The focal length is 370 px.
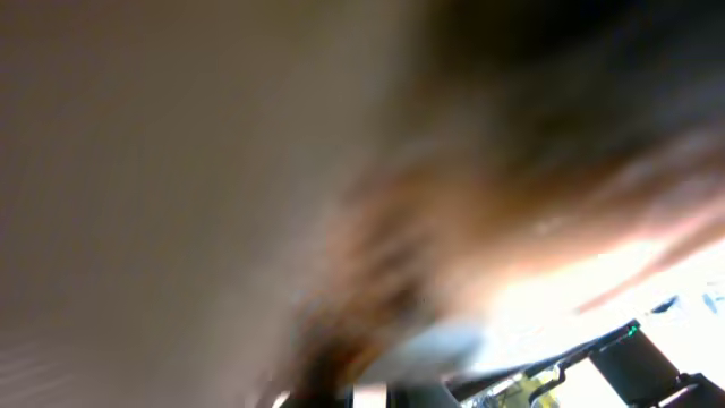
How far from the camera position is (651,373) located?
0.360 meters

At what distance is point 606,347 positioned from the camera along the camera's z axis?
0.381 m
